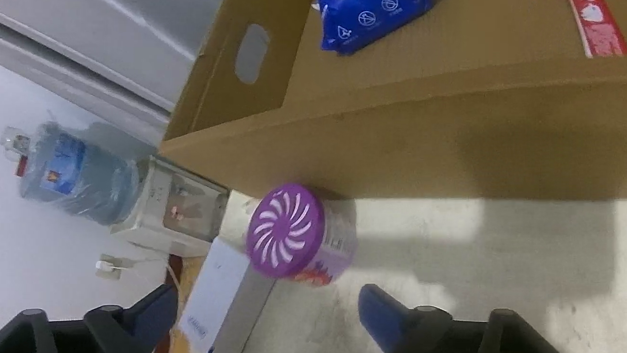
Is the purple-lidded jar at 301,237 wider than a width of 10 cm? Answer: No
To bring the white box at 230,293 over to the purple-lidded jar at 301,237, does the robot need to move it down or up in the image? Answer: Up
